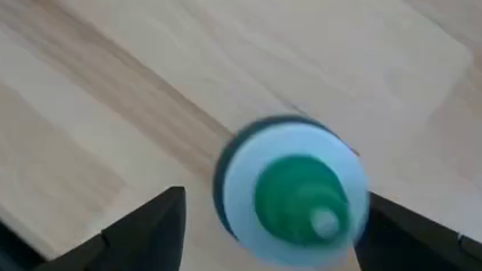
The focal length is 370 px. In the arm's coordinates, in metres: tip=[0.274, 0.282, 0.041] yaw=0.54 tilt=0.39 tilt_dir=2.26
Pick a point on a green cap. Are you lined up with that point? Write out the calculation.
Green cap: at (301, 210)
Going straight down, the gripper lands at: (271, 203)
Gap right in the image ≈ 0.004 m
Gap up in the image ≈ 0.006 m
Image right, in the arm's axes = (cos(yaw), sin(yaw)) = (cos(0.54), sin(0.54)) = (0.858, 0.514)
Image up, in the arm's axes = (-sin(yaw), cos(yaw)) = (-0.514, 0.858)
Move = gap right × image right + gap up × image up = 0.004 × (0.858, 0.514) + 0.006 × (-0.514, 0.858) = (0.000, 0.007) m
New position = tip + move = (0.274, 0.282) + (0.000, 0.007) = (0.274, 0.289) m
Distance to move = √(0.000² + 0.007²) = 0.007 m
Lined up (within 0.02 m)? 0.007 < 0.02, so yes
